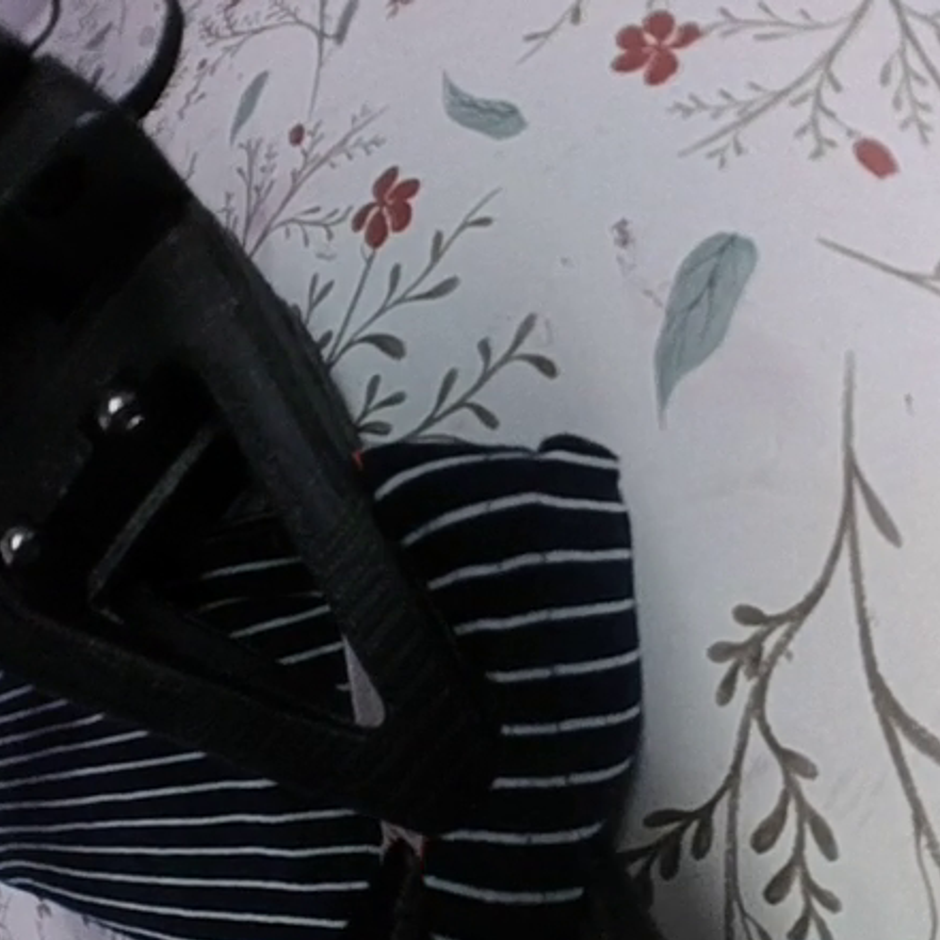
Question: Which way is the dark striped underwear roll from the fingertips, left or right, and how far (m)? Leave out the unit. Positive means right.
Answer: -0.086

Question: How far in front of the tool tip does the dark striped underwear roll sit along the gripper's pointing direction, ignoring sideways offset (m)? Leave out the unit.
Answer: 0.034

